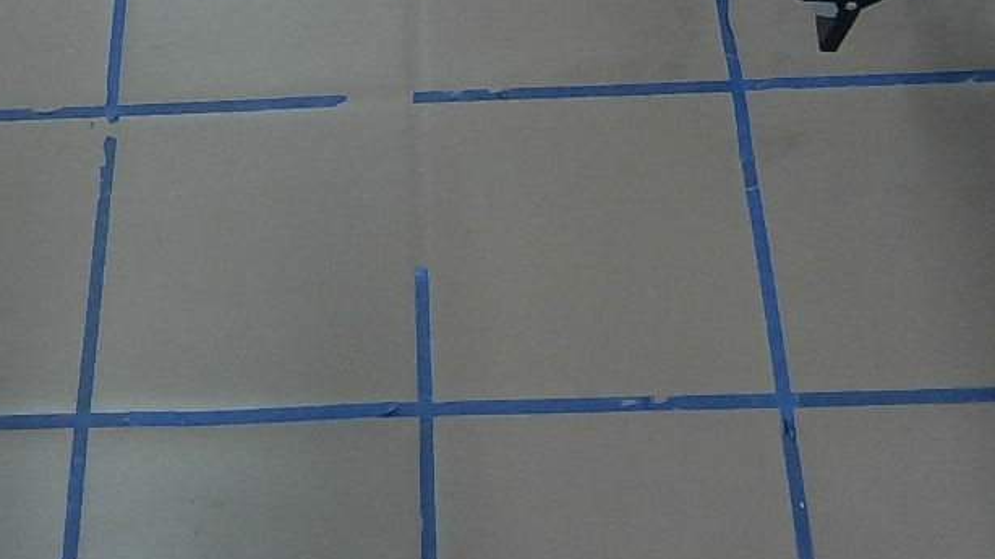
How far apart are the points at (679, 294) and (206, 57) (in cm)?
40.7
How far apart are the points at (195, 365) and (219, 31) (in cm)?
27.0
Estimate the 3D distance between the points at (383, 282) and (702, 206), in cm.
24.2
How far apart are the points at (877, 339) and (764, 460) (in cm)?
12.0
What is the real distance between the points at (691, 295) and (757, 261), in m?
0.06
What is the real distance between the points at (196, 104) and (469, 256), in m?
0.25
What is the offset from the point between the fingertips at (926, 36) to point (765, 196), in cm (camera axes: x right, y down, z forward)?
2.5, 9.7, 30.6
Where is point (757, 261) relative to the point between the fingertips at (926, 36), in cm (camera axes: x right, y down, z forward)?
1.4, 14.2, 28.9
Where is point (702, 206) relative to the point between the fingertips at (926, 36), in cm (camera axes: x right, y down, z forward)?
-2.1, 10.4, 30.6
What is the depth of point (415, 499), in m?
0.76
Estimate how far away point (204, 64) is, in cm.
90.6
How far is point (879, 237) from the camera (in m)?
0.82
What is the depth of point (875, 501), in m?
0.74
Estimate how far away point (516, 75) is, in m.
0.89
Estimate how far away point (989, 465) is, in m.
0.75
